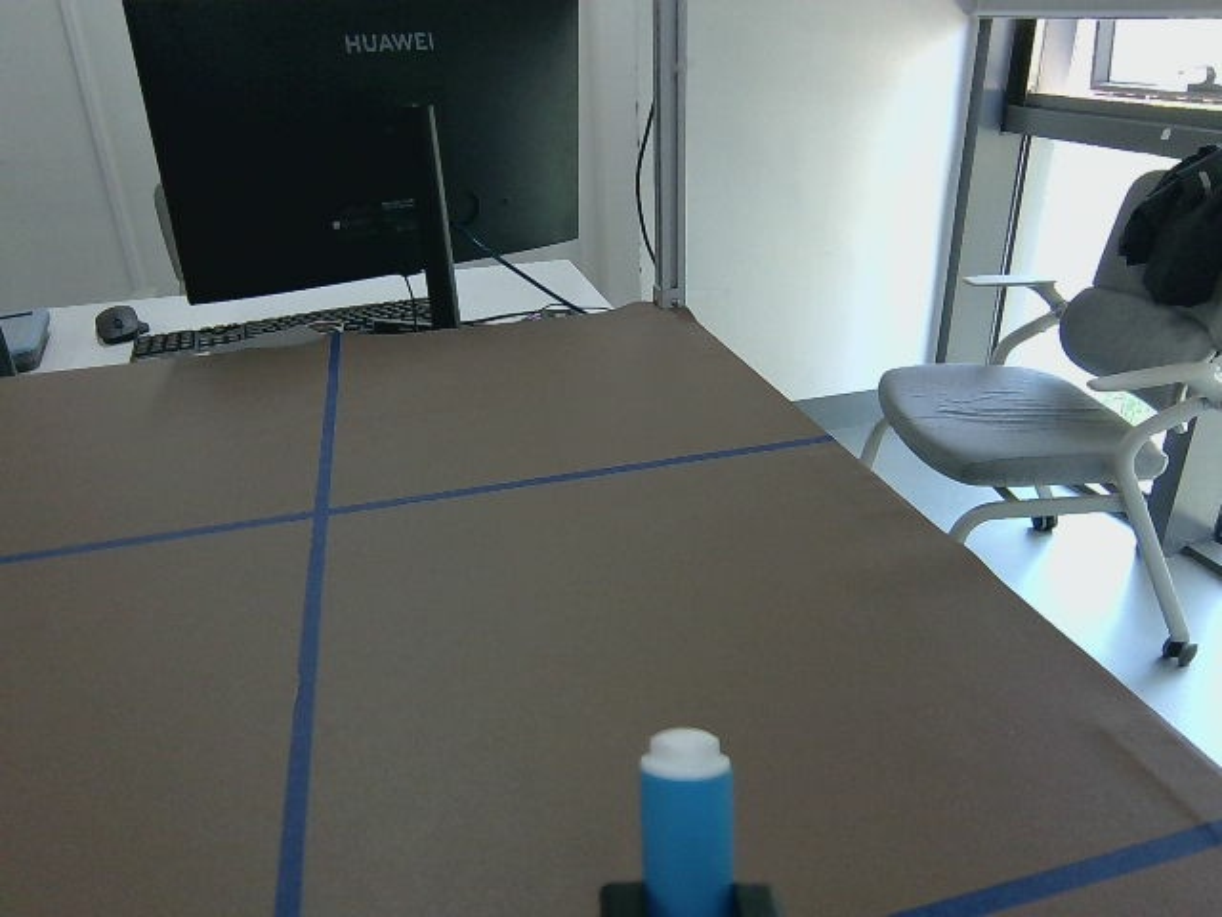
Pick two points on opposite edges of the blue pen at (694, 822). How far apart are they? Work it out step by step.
True size ~ 1.6 cm
Endpoints: (642, 822), (734, 822)
Size in the image = 734 - 642 = 92 px
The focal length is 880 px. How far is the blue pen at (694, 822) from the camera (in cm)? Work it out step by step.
Depth = focal length * true size / size in the image = 880 * 1.6 / 92 = 15.3 cm
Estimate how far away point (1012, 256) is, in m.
2.765
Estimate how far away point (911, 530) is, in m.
0.589
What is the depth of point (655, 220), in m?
1.018
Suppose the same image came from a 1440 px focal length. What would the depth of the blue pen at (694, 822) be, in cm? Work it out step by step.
Depth = focal length * true size / size in the image = 1440 * 1.6 / 92 = 25.0 cm
